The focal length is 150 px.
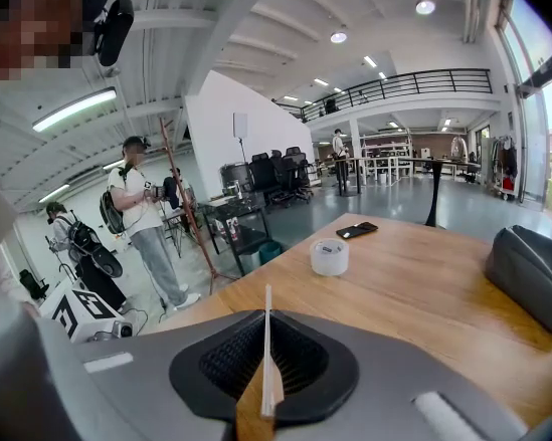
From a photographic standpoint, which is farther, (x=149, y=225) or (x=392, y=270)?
(x=149, y=225)

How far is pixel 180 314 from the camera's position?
1.044 feet

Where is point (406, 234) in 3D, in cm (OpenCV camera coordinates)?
(49.5, 4.3, 47.7)

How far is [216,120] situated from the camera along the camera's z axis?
8.030 feet

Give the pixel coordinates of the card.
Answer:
[268, 360]

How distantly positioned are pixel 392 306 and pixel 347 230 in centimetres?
37.8

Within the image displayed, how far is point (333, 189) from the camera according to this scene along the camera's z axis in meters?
3.78

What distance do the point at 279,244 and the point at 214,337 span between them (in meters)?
1.57

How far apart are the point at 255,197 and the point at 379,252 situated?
1260 millimetres

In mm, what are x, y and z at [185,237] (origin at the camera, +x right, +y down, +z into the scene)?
(-2259, 400, 3422)

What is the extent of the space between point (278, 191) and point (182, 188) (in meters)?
2.12

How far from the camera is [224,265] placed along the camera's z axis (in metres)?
1.90

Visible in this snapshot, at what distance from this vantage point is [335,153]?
3701 mm

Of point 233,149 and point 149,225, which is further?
point 233,149

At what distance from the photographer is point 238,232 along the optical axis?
186.1 centimetres

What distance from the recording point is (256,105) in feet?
10.13

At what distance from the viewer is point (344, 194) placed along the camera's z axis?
3082mm

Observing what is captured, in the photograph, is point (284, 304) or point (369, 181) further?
point (369, 181)
